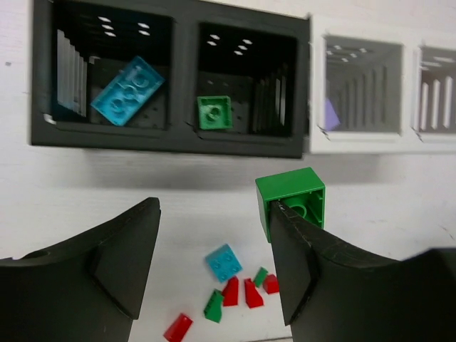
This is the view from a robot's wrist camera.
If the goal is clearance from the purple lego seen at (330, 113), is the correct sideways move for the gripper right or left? left
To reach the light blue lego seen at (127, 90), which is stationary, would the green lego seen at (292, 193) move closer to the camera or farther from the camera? farther
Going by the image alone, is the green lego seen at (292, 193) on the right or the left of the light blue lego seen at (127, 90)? right
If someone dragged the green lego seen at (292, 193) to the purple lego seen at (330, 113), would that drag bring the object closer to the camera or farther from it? farther
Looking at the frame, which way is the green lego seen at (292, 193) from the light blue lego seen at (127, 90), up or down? down
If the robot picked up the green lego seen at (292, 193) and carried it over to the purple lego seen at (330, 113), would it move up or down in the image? up
